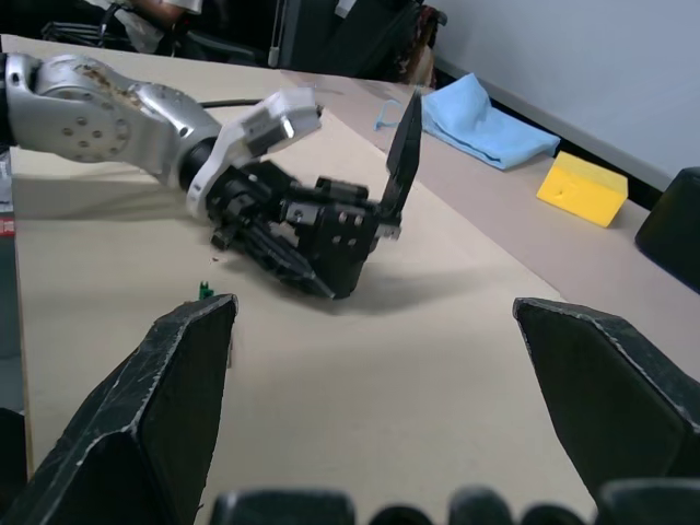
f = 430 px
Input: Depth reading at the surface at <222, 246>? Answer in inches. Format: JSON
Output: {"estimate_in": 11.4}
Input: Tell me how far it is between the surface at <543, 325> and the surface at <358, 246>. Answer in inches. Format: JSON
Output: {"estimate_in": 6.9}
Input: For this image, determine the depth of the surface at <319, 256>. Answer in inches. Format: JSON
Output: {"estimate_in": 10.4}
Input: Say the depth of the surface at <49, 218>. Answer in inches. Format: JSON
Output: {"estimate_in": 11.5}
Input: what depth is the surface at <358, 246> at
Answer in inches. Format: JSON
Output: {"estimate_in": 10.3}
